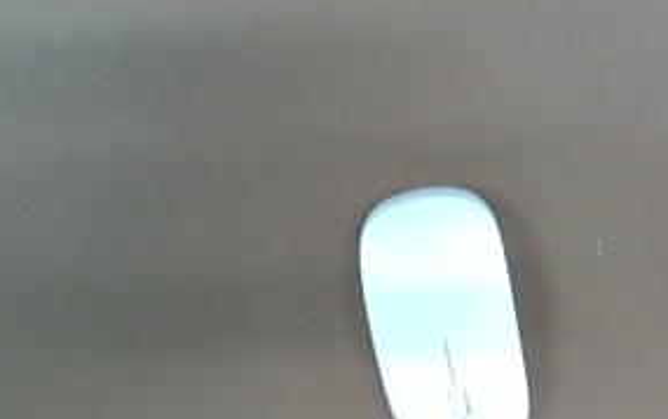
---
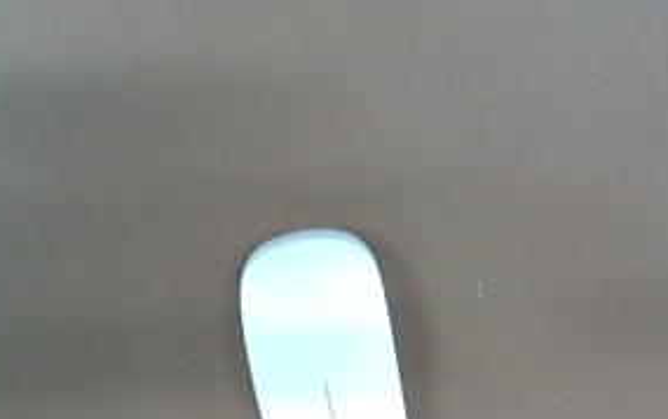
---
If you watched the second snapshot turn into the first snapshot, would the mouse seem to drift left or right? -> Right.
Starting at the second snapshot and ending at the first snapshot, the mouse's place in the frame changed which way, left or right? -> Right.
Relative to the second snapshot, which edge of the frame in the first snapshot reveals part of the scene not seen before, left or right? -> Left.
